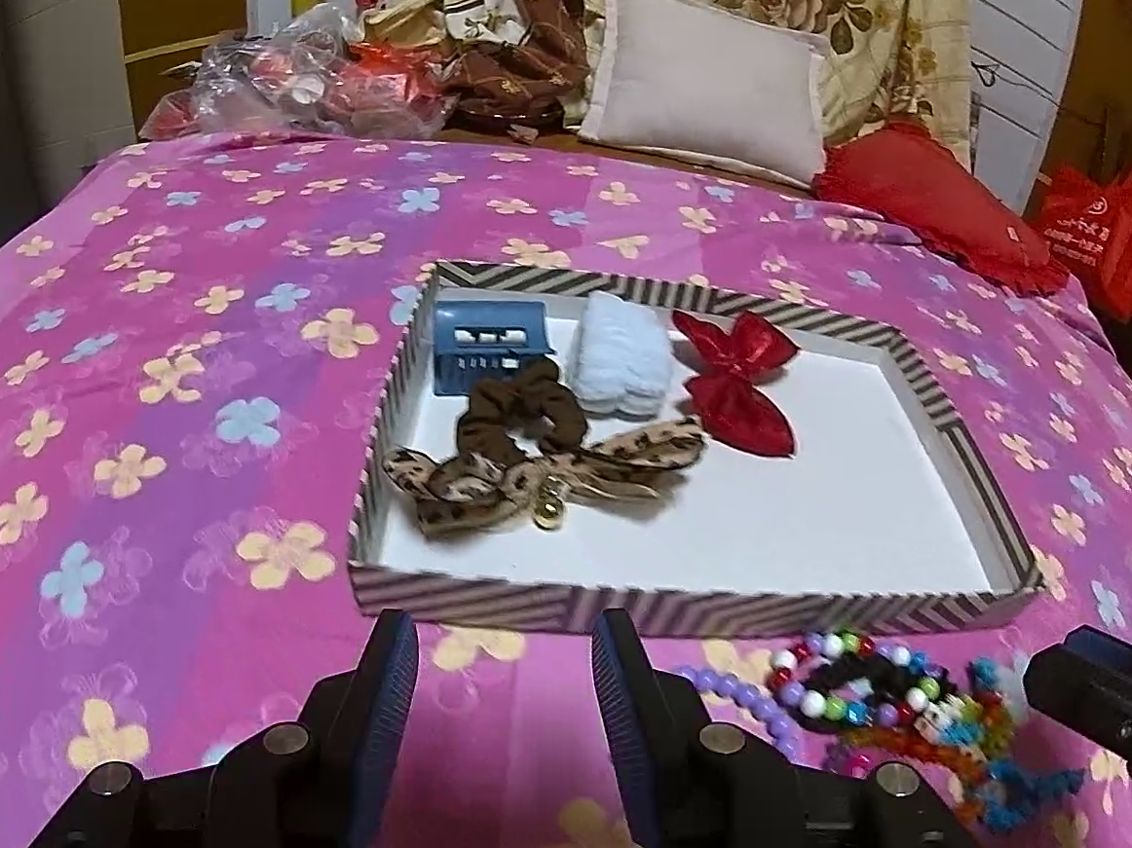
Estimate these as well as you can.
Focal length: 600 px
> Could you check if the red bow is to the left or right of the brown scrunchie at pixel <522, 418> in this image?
right
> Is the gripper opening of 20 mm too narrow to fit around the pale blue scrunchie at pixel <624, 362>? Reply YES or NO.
YES
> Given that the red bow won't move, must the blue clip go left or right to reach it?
right
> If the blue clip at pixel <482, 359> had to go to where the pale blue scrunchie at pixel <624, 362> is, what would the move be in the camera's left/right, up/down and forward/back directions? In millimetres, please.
72 mm to the right, 3 mm down, 10 mm back
